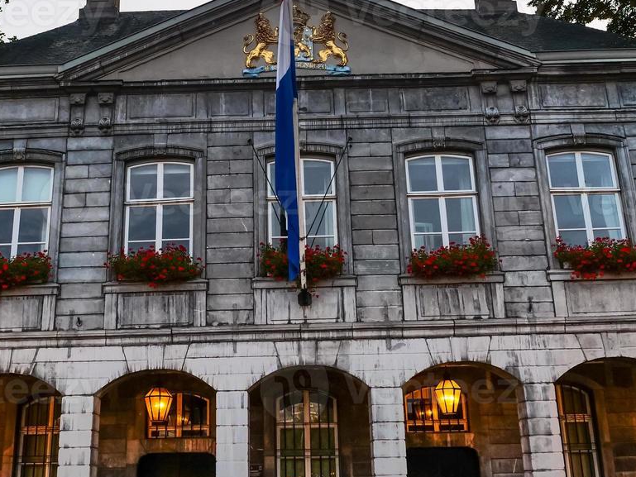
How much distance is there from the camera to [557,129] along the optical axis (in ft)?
38.7

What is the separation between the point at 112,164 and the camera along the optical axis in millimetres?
11348

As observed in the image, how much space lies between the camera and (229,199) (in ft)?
36.8

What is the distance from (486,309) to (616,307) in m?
1.93

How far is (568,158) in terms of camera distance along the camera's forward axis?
11846 millimetres

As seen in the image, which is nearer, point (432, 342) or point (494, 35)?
point (432, 342)

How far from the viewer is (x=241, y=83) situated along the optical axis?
38.1 feet

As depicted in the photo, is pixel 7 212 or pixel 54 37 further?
pixel 54 37

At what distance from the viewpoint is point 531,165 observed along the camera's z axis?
37.9ft

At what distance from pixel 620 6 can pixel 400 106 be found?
8907 mm

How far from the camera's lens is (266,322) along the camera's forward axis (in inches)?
419

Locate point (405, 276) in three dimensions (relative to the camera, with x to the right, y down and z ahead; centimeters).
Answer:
(130, 56, 1088)

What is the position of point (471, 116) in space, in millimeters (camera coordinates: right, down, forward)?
(2456, -1976, 11793)

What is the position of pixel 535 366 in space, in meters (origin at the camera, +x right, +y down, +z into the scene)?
(3.12, 1.84, 10.64)

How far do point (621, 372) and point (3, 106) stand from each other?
36.2ft

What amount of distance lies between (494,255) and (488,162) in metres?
1.57

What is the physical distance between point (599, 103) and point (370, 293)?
16.2 feet

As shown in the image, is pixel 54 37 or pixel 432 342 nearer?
pixel 432 342

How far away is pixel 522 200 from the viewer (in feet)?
37.3

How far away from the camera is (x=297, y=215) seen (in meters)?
9.59

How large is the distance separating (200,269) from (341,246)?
7.09ft
